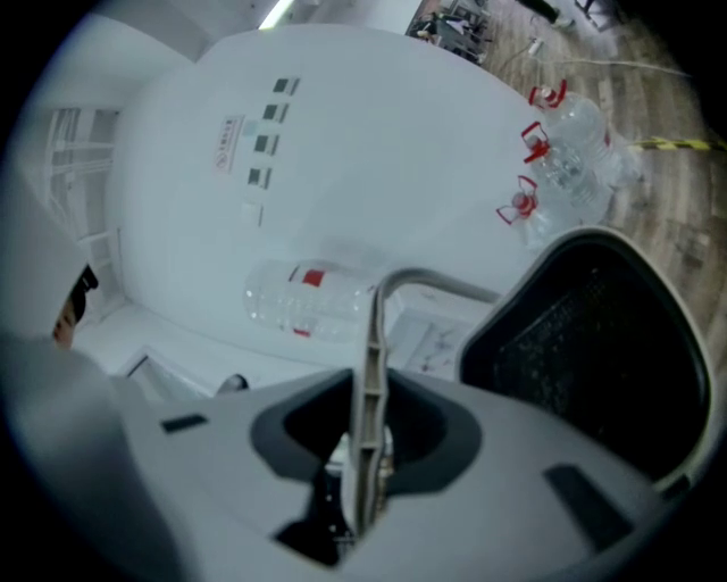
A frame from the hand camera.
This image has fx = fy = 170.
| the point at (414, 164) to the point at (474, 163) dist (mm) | 203 |
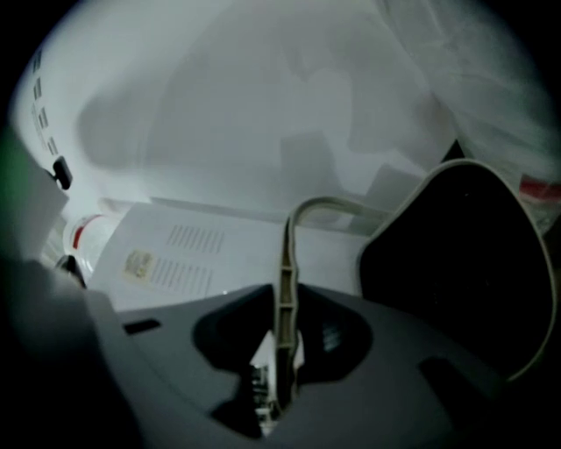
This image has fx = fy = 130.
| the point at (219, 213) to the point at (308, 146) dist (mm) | 257 |
